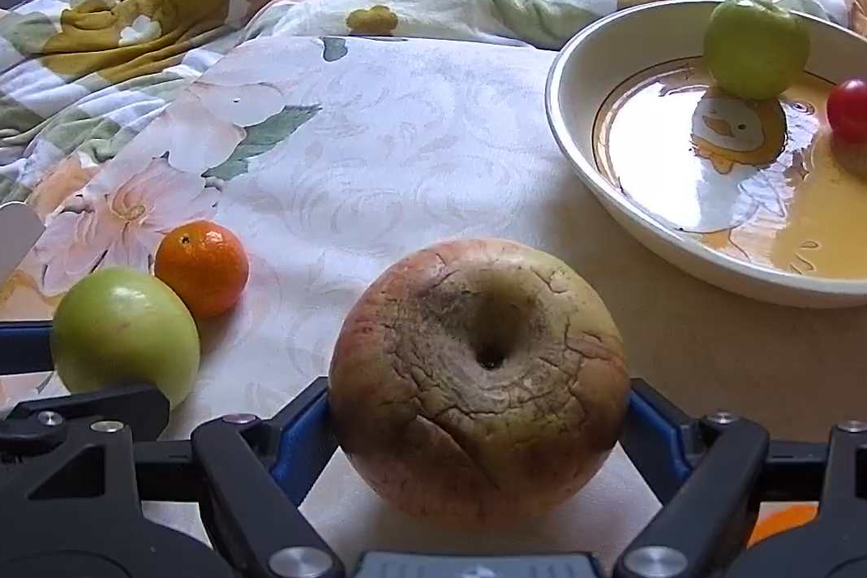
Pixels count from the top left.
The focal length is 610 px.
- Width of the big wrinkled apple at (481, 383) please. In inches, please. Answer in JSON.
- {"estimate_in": 2}
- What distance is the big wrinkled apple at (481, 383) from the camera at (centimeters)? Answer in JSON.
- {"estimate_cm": 11}
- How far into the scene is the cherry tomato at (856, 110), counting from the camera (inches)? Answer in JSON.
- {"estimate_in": 9}
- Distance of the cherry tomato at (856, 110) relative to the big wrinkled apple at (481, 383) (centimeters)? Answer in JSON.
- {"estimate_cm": 22}
